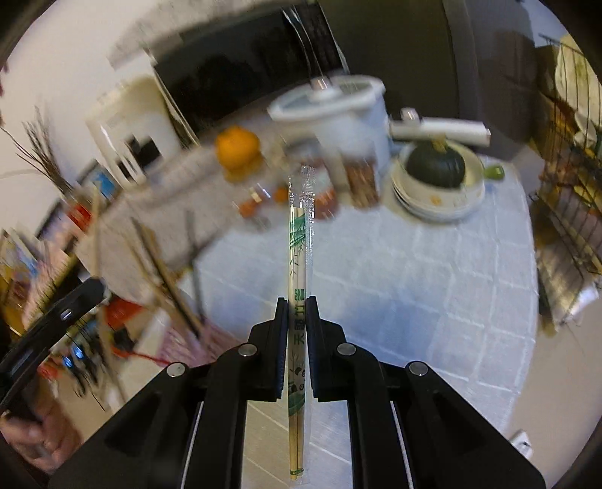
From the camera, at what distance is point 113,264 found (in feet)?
1.962

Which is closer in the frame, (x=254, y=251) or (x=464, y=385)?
(x=464, y=385)

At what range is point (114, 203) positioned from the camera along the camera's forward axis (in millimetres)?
531

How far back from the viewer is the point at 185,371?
62mm

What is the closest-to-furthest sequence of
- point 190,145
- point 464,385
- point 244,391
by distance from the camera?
point 244,391
point 464,385
point 190,145

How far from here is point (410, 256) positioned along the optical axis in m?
0.316

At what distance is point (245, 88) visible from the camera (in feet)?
1.494

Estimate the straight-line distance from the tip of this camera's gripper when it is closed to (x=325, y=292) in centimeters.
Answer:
20.9

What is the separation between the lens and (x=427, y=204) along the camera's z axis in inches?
12.01

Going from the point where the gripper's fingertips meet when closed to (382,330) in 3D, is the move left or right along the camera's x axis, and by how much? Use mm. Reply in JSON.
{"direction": "right", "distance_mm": 108}

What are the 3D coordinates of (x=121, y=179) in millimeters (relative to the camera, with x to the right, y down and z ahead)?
(-516, -204, 514)

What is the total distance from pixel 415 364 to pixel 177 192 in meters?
0.670

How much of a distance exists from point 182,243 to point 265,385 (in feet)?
2.271

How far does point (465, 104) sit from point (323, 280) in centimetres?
58.0

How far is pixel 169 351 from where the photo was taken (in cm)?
24.6

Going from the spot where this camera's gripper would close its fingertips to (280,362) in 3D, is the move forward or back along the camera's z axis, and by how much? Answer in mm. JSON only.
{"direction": "back", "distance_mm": 53}

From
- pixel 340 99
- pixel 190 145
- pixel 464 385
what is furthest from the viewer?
pixel 190 145

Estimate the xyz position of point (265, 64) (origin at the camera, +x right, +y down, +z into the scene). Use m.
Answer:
(-0.077, -0.450, 0.427)

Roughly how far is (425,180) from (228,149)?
31.4 centimetres

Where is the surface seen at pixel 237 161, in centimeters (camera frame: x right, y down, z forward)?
(-10.0, -14.7, 36.3)

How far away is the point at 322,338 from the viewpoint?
3.53 inches

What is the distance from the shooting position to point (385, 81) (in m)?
0.567

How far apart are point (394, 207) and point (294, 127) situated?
225 millimetres

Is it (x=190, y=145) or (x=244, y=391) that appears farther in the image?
(x=190, y=145)

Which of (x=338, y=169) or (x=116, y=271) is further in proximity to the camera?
(x=116, y=271)

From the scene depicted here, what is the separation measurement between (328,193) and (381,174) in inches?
5.30

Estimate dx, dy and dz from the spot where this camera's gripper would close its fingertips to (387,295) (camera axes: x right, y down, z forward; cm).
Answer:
(12.3, 2.7, 16.5)
